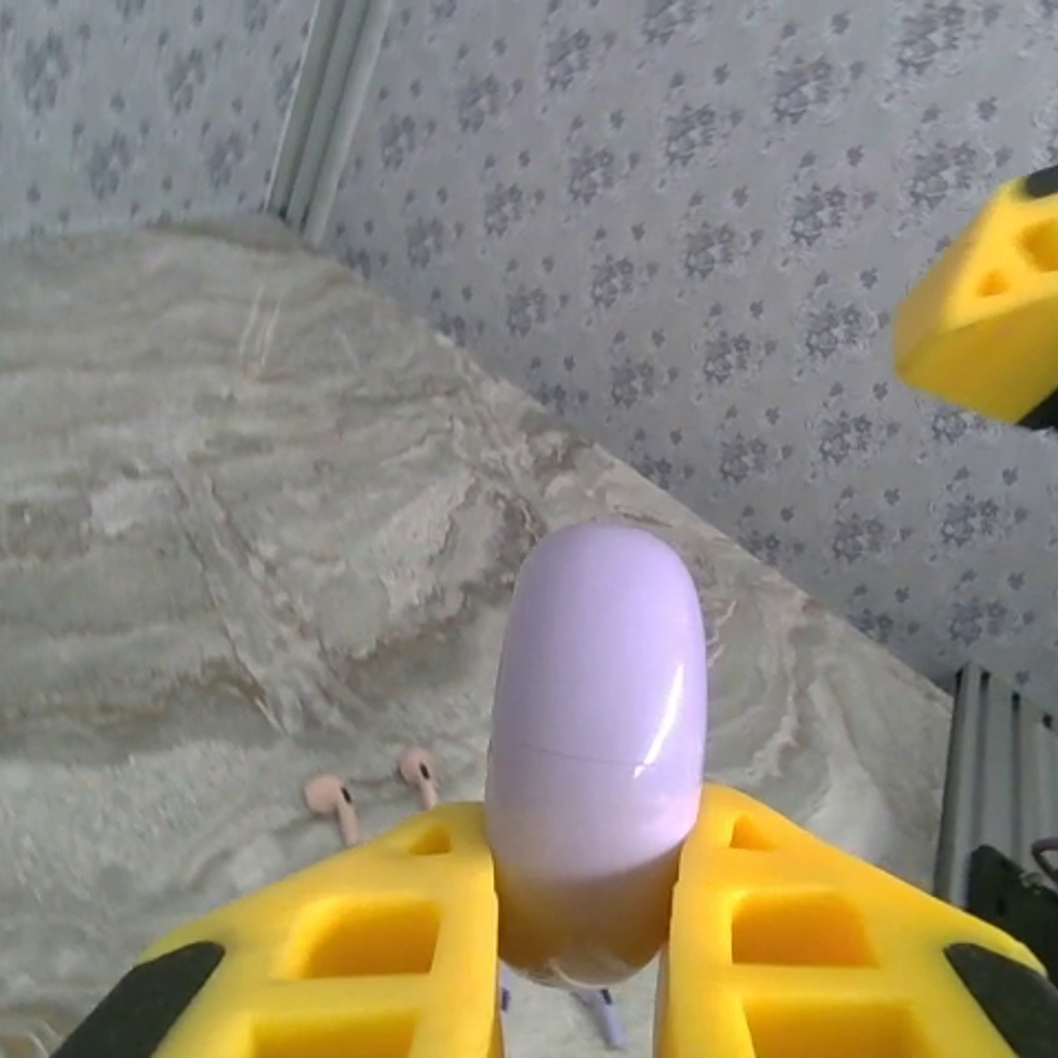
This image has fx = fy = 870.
Operator: In this picture, how far from the camera is the case (centimetres)?
Robot: 7.4 centimetres from the camera.
Operator: Give me the width of the case, please. (Unit: centimetres)
Robot: It's about 1.9 centimetres across.
